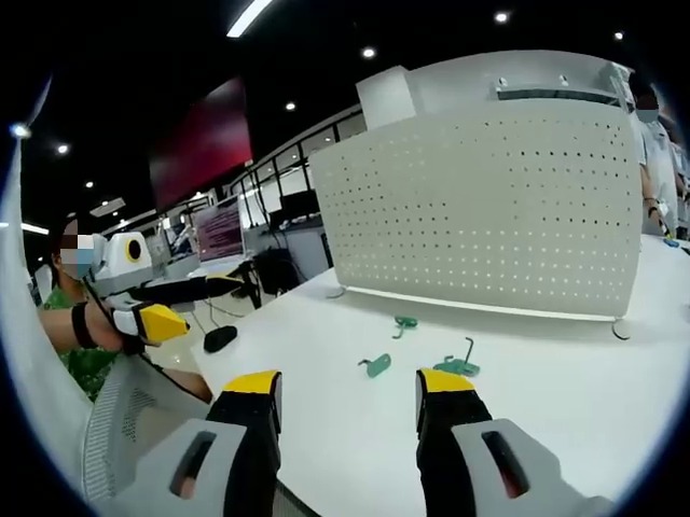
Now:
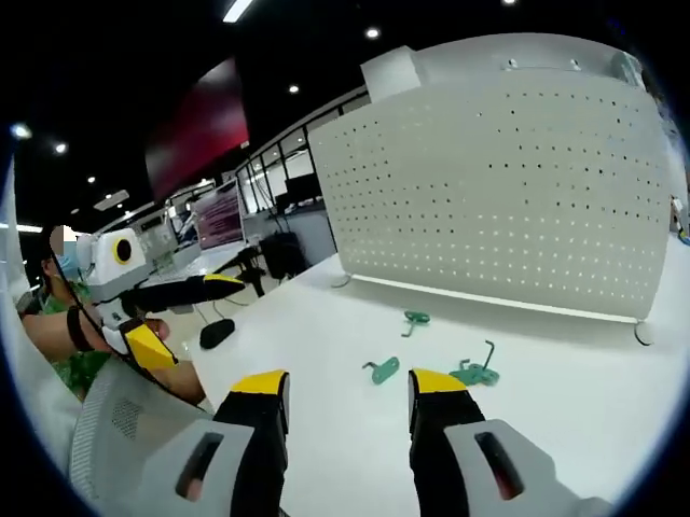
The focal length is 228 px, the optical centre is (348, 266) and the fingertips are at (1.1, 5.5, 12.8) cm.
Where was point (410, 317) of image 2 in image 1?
[399, 321]
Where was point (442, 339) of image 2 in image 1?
[429, 340]
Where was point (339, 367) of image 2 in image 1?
[335, 365]
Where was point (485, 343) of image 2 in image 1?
[465, 339]
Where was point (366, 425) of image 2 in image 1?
[362, 413]
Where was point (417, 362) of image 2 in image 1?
[406, 359]
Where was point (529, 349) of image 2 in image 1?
[511, 347]
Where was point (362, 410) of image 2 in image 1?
[359, 402]
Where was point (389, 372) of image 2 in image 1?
[382, 367]
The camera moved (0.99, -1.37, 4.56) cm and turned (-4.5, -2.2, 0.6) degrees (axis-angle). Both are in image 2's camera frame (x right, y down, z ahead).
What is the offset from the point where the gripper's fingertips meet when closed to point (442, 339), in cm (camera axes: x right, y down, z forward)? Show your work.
In image 1: (429, 340)
Lens distortion: too large to triangulate
Depth ~ 30.6 cm
Right of the camera ~ 13.9 cm
Down from the camera ~ 10.9 cm
Offset = (right, down, depth) - fingertips = (13.9, 10.9, 30.6) - (1.1, 5.5, 12.8) = (12.8, 5.4, 17.8) cm
Between the fingers? no
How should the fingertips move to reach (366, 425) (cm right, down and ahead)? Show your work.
In image 1: (362, 413)
Lens distortion: too large to triangulate
Depth ~ 21.0 cm
Right of the camera ~ 1.9 cm
Down from the camera ~ 17.9 cm
Offset = (right, down, depth) - fingertips = (1.9, 17.9, 21.0) - (1.1, 5.5, 12.8) = (0.8, 12.4, 8.2) cm
Between the fingers? no
